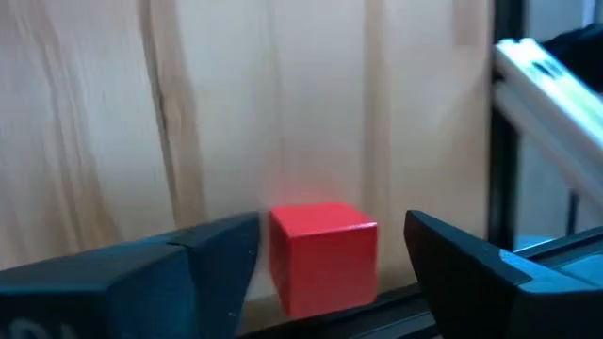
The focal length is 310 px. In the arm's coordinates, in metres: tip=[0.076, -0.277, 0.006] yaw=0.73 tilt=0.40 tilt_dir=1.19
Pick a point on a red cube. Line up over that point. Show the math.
Red cube: pixel (323, 254)
Spot straight below the gripper: (332, 225)
Gap right in the picture ≈ -0.012 m
Gap up in the picture ≈ -0.001 m
Picture right, in the arm's axes = (cos(yaw), sin(yaw)) = (cos(0.73), sin(0.73)) = (0.745, 0.667)
Picture up, in the arm's axes = (-sin(yaw), cos(yaw)) = (-0.667, 0.745)
Move = gap right * picture right + gap up * picture up = -0.012 * (0.745, 0.667) + (-0.001) * (-0.667, 0.745) = (-0.008, -0.009) m
Target = tip + move = (0.076, -0.277) + (-0.008, -0.009) = (0.068, -0.286) m
Distance to move = sqrt((-0.008)^2 + (-0.009)^2) = 0.012 m
Already lined up (within 0.02 m)? 0.012 < 0.02, so yes
